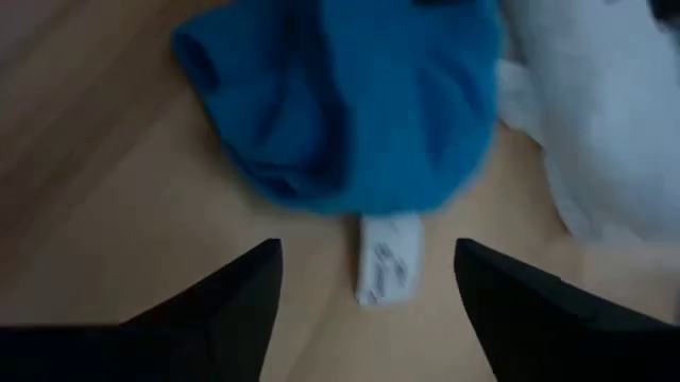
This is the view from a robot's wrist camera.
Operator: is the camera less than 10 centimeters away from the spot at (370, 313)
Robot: no
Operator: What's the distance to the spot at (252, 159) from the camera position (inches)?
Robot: Roughly 6 inches.
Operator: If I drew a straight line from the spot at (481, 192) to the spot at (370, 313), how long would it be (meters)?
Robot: Around 0.11 meters, point to point.
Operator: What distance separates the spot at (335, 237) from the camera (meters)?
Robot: 0.18 meters from the camera.
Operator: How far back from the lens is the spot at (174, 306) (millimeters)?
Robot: Looks like 63 millimeters.
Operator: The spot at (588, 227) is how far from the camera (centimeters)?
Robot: Around 26 centimeters.
